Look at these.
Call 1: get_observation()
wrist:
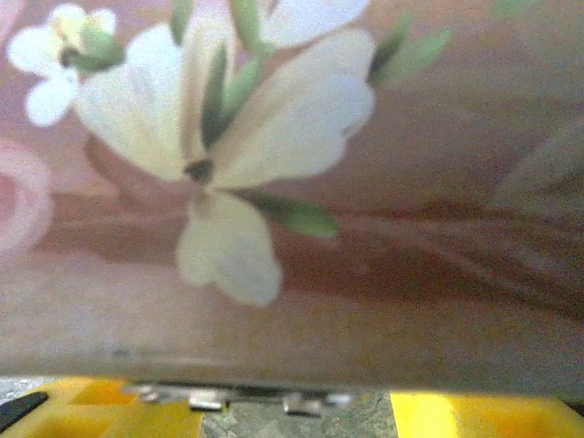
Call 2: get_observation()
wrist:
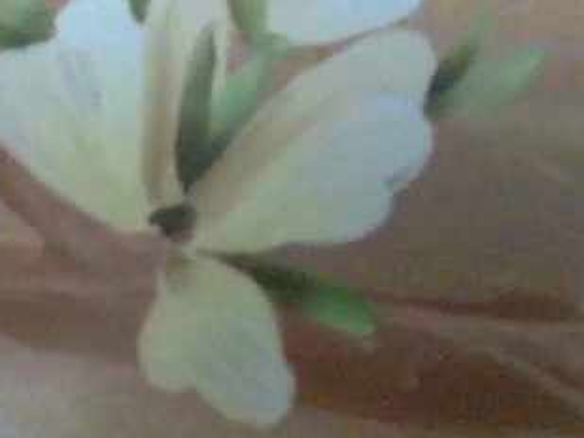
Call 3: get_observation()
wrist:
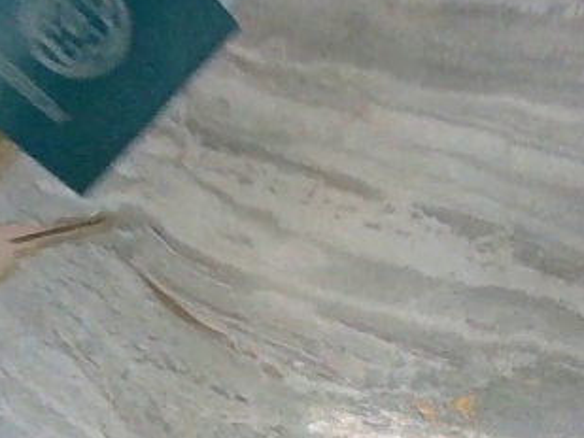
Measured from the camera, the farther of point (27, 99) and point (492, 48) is point (492, 48).
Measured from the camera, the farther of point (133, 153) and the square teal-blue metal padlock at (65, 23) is point (133, 153).
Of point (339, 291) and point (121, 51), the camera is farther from point (339, 291).
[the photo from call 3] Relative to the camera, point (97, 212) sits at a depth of 6.6 inches.
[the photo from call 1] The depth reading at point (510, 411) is 2.3 inches.
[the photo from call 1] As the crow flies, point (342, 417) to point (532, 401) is 2.2 inches.
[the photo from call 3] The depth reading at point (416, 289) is 5.2 inches.
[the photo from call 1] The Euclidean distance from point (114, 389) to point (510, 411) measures 2.9 inches.
